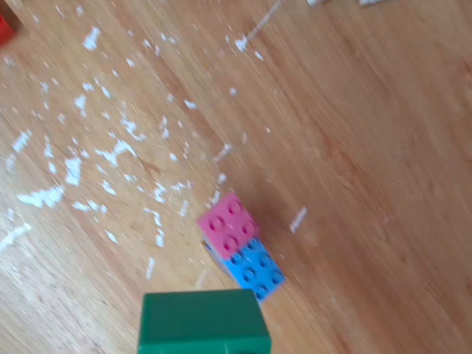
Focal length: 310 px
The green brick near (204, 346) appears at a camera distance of 2.9 inches.
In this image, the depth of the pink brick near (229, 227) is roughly 8.7 inches.
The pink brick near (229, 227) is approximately 1.3 inches in width.
